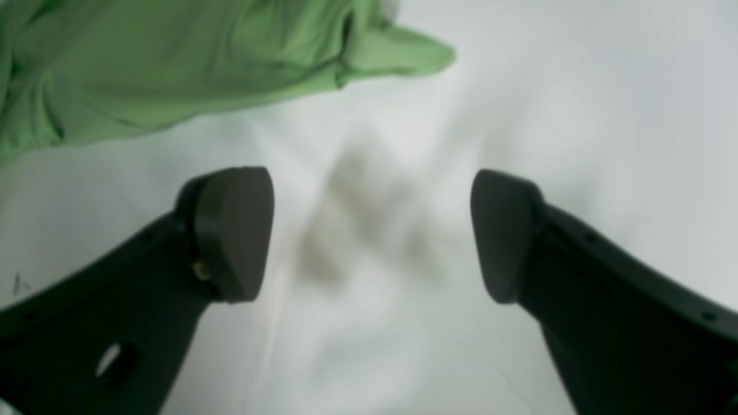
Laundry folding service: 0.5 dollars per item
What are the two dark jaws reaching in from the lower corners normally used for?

Gripping and picking things up

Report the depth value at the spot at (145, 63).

Maybe 24.4 cm.

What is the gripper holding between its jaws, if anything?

Nothing, the jaws are open and empty

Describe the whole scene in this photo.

A crumpled piece of green fabric lies at the top left on a pale, whitish surface. Two dark gripper jaws reach in from the lower left and lower right with a gap between them, and faint blurry shadows fall on the surface.

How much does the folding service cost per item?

The folding service costs 0.5 dollars per item.

